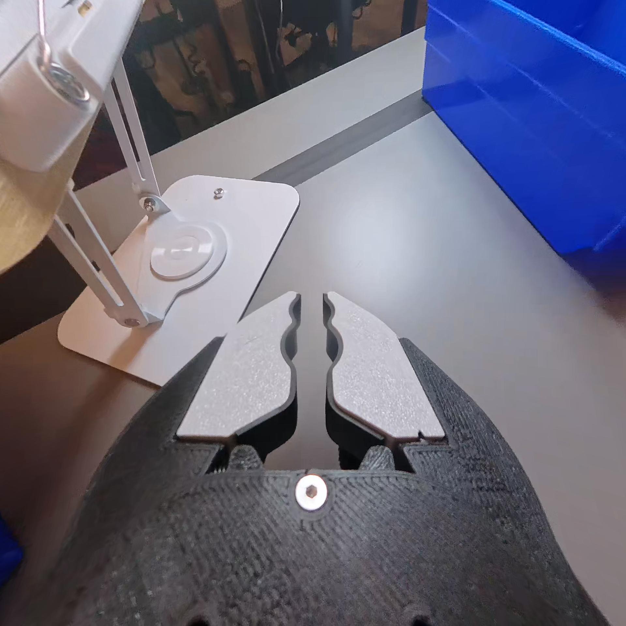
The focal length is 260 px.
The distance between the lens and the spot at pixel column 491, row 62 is 20.2 cm.
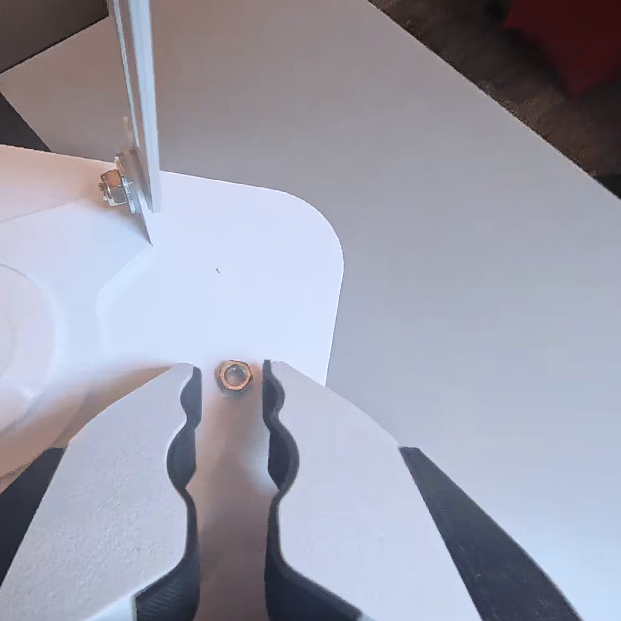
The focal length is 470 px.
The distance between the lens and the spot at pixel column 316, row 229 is 17.9 cm.
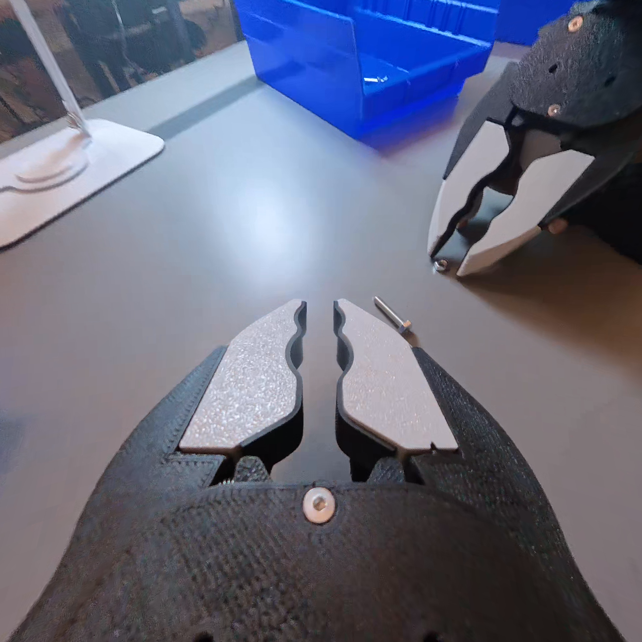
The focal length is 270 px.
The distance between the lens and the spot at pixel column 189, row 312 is 21.2 cm.
